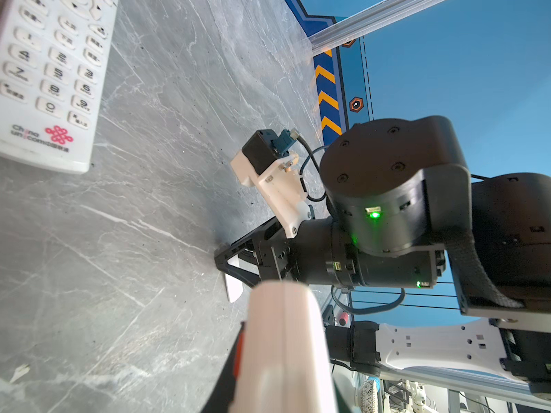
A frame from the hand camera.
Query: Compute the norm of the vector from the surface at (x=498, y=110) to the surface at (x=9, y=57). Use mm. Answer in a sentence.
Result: The direct distance between the surface at (x=498, y=110) and the surface at (x=9, y=57) works out to 879 millimeters.
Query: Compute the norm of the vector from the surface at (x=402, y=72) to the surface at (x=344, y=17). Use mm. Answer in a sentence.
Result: The direct distance between the surface at (x=402, y=72) and the surface at (x=344, y=17) works out to 238 millimeters.
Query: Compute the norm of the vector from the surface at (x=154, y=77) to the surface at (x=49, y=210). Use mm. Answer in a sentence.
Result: The direct distance between the surface at (x=154, y=77) and the surface at (x=49, y=210) works out to 140 millimeters.
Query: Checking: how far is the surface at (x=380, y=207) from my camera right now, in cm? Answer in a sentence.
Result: The distance between the lens and the surface at (x=380, y=207) is 12.0 centimeters.
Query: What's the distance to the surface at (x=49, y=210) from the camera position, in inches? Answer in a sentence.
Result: Measured from the camera, the surface at (x=49, y=210) is 5.7 inches away.
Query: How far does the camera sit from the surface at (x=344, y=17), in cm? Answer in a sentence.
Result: The camera sees the surface at (x=344, y=17) at a depth of 70.0 centimeters.
